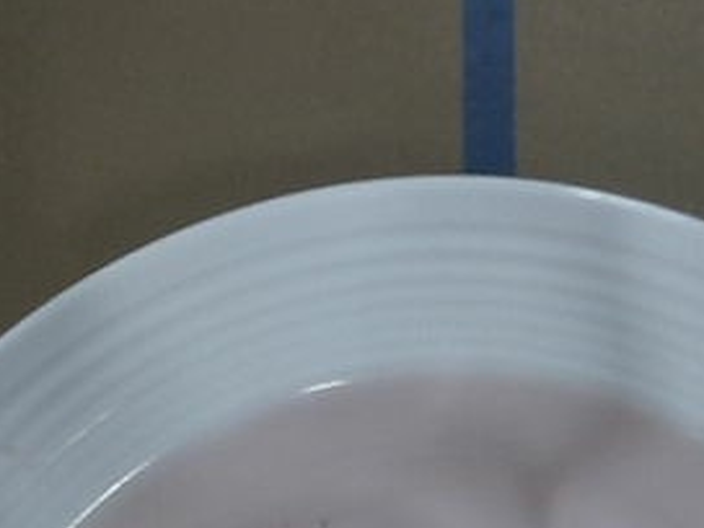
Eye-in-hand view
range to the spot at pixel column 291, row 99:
23.1 centimeters
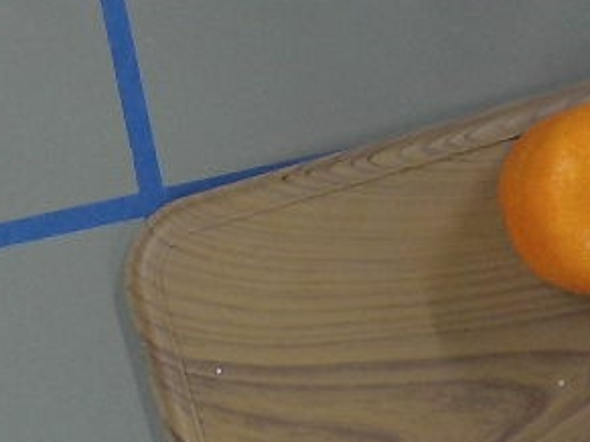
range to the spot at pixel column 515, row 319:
37.6 centimeters
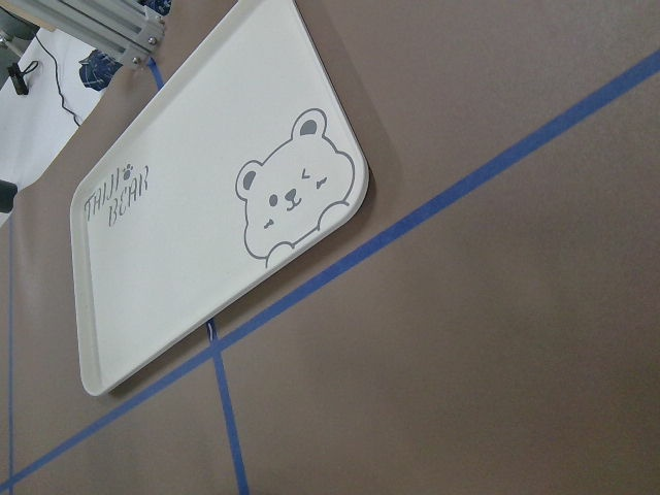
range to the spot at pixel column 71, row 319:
55.6 centimeters
